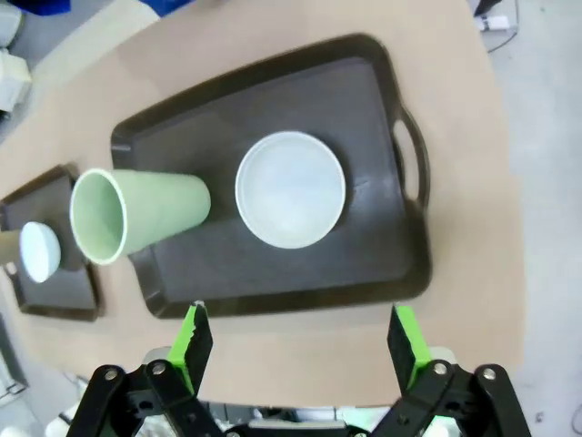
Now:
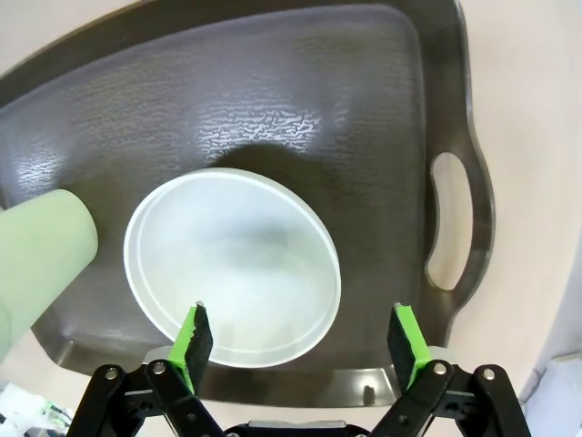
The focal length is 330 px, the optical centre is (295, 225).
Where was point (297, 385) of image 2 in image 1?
[337, 295]
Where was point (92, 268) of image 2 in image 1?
[200, 225]
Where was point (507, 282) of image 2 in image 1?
[467, 199]
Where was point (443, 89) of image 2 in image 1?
[386, 89]
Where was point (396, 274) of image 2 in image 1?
[387, 198]
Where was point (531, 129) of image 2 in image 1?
[448, 100]
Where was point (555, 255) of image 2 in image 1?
[497, 176]
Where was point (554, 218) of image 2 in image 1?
[485, 150]
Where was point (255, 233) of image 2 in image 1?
[303, 180]
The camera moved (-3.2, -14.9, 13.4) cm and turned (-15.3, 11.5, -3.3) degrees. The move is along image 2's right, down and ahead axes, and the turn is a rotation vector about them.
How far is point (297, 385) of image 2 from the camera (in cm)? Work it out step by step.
Same point in image 1: (337, 295)
Lens distortion: too large to triangulate
Depth ≈ 24.6 cm
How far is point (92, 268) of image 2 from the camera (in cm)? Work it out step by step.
Same point in image 1: (200, 225)
Lens distortion: too large to triangulate
Depth ≈ 23.4 cm
